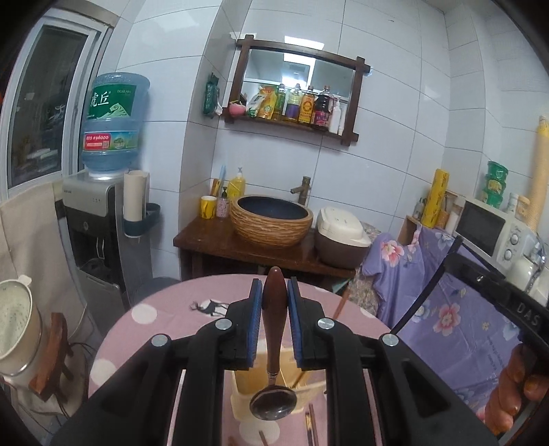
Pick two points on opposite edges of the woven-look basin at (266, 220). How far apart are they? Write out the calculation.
Actual size ≈ 34.2 cm
Edges: (230, 214), (308, 229)
Size in pixels = √((308 - 230)² + (229 - 214)²) = 79 px
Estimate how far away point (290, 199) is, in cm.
121.5
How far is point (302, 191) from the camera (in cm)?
111.2
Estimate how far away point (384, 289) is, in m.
0.798
